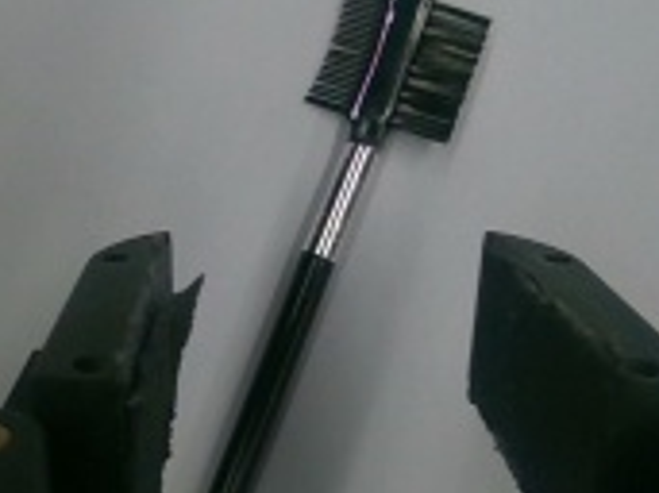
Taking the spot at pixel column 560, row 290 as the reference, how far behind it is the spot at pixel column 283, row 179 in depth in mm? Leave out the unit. 62
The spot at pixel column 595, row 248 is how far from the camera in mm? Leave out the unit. 153
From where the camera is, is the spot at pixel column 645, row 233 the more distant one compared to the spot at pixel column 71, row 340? Yes.
